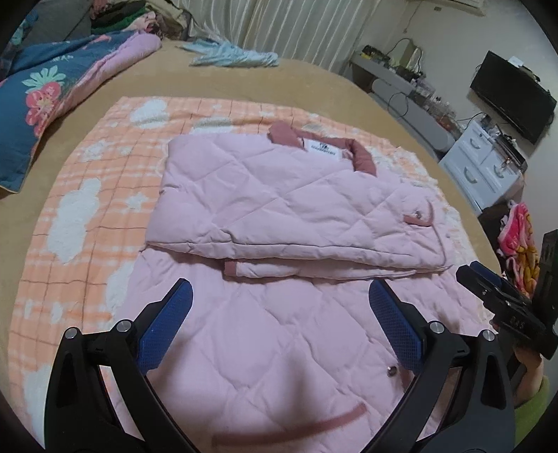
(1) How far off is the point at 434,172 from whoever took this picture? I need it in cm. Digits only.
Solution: 67.7
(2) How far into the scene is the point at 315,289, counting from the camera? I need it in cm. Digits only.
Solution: 23.2
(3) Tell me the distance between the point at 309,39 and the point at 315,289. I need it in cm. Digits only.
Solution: 277.2
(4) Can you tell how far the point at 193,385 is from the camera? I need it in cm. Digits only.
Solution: 13.0
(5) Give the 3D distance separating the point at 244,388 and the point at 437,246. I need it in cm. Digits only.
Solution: 34.0
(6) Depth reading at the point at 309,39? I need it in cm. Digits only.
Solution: 181.7
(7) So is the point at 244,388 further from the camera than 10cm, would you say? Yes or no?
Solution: Yes
